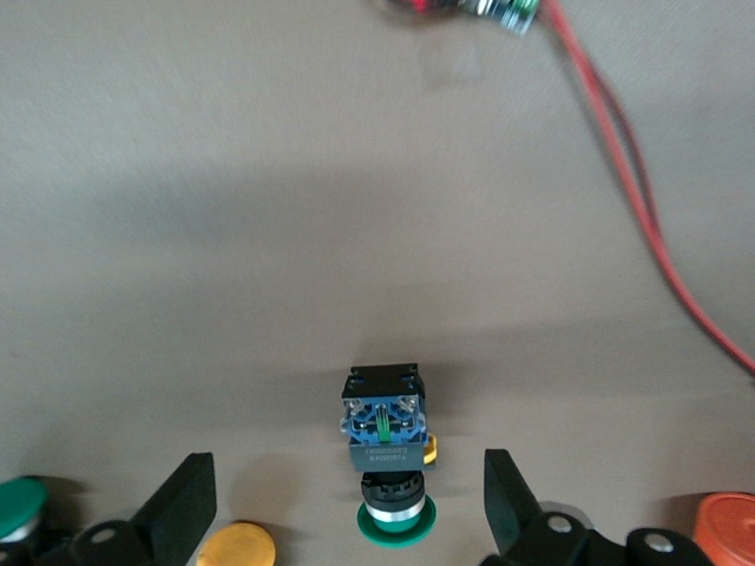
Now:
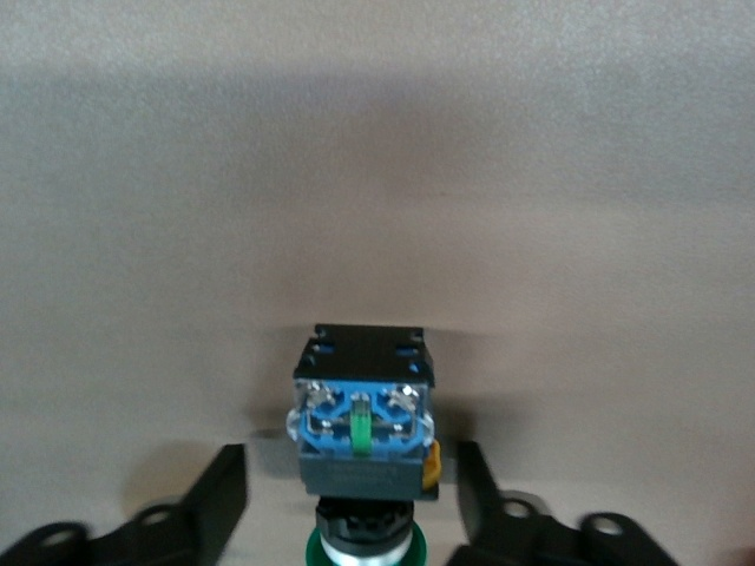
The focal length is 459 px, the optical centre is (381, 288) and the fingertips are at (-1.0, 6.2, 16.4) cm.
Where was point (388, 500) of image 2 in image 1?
[404, 471]
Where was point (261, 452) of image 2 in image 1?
[324, 456]
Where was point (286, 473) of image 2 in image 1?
[342, 470]
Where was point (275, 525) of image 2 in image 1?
[336, 512]
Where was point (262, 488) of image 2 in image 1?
[327, 484]
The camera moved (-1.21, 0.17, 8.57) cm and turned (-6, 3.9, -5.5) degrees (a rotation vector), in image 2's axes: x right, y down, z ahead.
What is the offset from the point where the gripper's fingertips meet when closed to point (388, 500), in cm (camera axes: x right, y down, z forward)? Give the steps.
Match in image 1: (404, 471)
Lens distortion: small
Without the rotation = (404, 471) rotated by (6, -3.9, 5.5) degrees = (358, 417)
Parallax in y = 417 − 500 = -83 px
Pixels from centre = 417 − 288 = 129 px
Depth = (focal length × move down − pixels from centre × move ahead) ÷ parallax = (459 × 0.17 − 129 × 8.57) ÷ (-83) = (78.03 − 1105.53) ÷ (-83) = -1027.5 ÷ (-83) = 12.4 cm
Right of the camera = (x − centre x) × depth ÷ focal length = (388 − 381) × 12.4 ÷ 459 = 0.2 cm
Down from the camera = (y − centre y) × depth ÷ focal length = (500 − 288) × 12.4 ÷ 459 = 5.7 cm
Offset = (right, down, depth) − fingertips = (0.2, 5.7, 12.4) − (-1.0, 6.2, 16.4) = (1.2, -0.5, -4.0) cm
Is that point where the fingertips would close? maybe
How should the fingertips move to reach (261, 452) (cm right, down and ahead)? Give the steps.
Match in image 1: (324, 456)
Lens distortion: small
Without the rotation = (324, 456) rotated by (6, -3.9, 5.5) degrees = (281, 397)
Parallax in y = 397 − 452 = -55 px
Pixels from centre = 397 − 288 = 109 px
Depth = (focal length × move down − pixels from centre × move ahead) ÷ parallax = (459 × 0.17 − 109 × 8.57) ÷ (-55) = (78.03 − 934.13) ÷ (-55) = -856.1 ÷ (-55) = 15.6 cm
Right of the camera = (x − centre x) × depth ÷ focal length = (261 − 381) × 15.6 ÷ 459 = -4.1 cm
Down from the camera = (y − centre y) × depth ÷ focal length = (452 − 288) × 15.6 ÷ 459 = 5.6 cm
Offset = (right, down, depth) − fingertips = (-4.1, 5.6, 15.6) − (-1.0, 6.2, 16.4) = (-3.1, -0.6, -0.8) cm
Is that point where the fingertips would close? maybe
